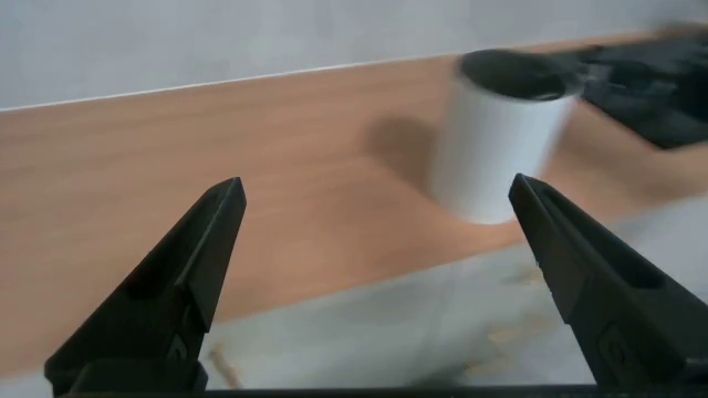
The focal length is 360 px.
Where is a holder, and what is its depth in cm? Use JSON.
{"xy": [499, 144], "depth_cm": 42.7}
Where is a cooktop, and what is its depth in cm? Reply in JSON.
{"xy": [653, 94], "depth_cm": 84.9}
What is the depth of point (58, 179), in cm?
58.6
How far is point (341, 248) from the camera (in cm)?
49.5
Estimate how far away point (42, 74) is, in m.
0.721
